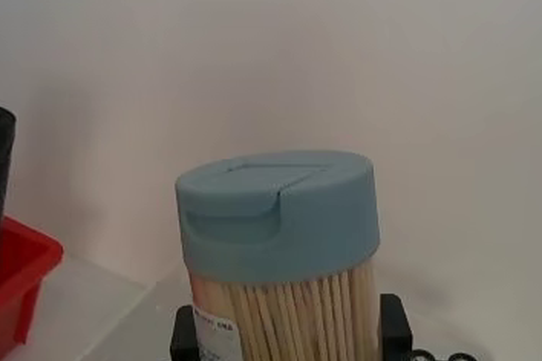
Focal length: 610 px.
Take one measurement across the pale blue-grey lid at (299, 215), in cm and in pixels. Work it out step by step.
Real size ≈ 4.6 cm
Edges: (181, 226), (376, 208)
Size in the image = √((376 − 181)² + (226 − 208)²) = 196 px
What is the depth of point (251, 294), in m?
0.132
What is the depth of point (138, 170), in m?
0.489
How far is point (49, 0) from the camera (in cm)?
46.9
